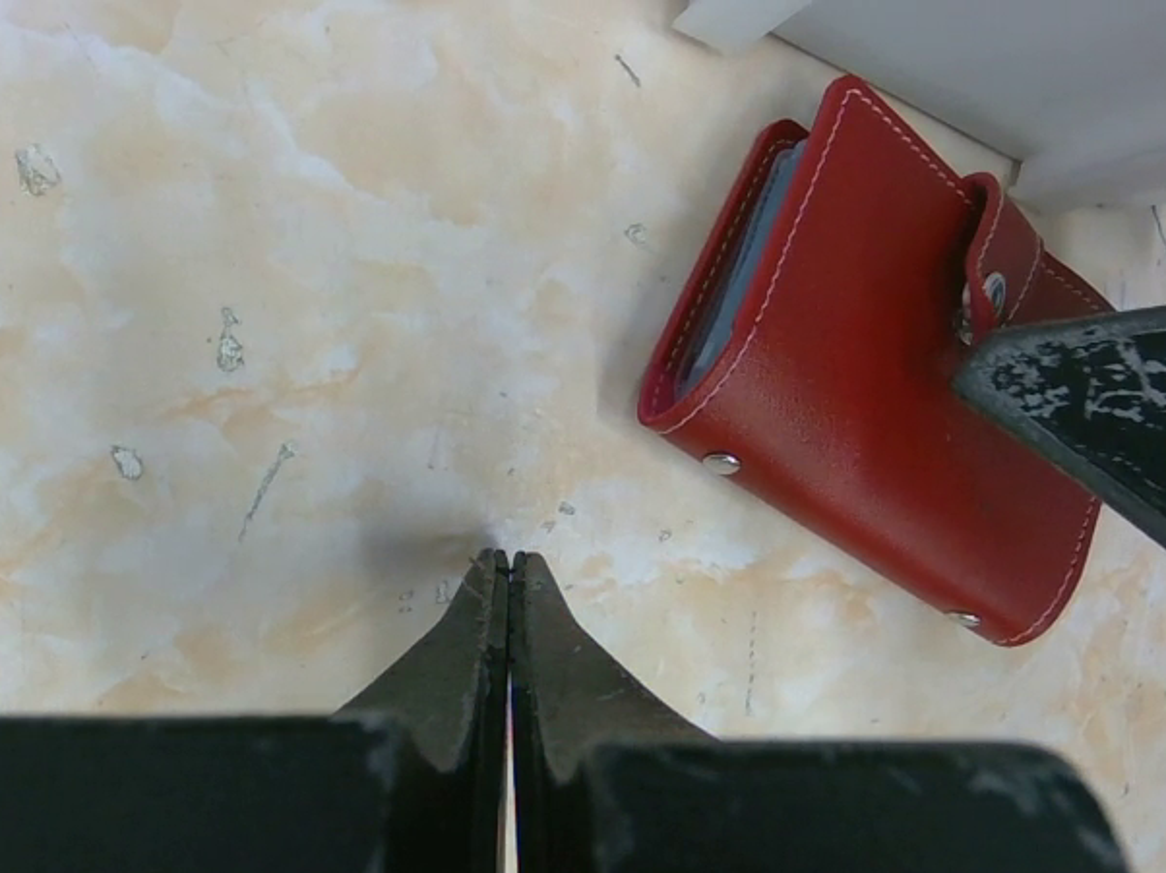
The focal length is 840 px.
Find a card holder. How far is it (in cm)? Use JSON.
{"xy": [905, 262], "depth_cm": 15.8}
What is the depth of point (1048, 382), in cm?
13.4
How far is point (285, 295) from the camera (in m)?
0.142
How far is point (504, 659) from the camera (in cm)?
10.0
